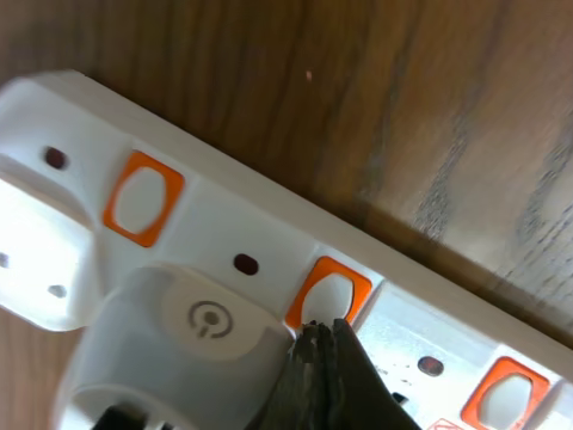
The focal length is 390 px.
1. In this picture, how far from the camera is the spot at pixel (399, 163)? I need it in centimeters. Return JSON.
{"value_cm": 10.2}
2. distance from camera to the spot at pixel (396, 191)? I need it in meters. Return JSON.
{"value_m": 0.106}
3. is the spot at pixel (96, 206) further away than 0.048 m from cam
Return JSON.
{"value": true}
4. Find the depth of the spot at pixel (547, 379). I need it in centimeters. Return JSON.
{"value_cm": 9.8}
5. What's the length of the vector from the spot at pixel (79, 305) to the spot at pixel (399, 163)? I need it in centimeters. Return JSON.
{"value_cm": 10.1}
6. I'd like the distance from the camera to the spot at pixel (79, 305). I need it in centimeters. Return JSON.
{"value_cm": 11.7}
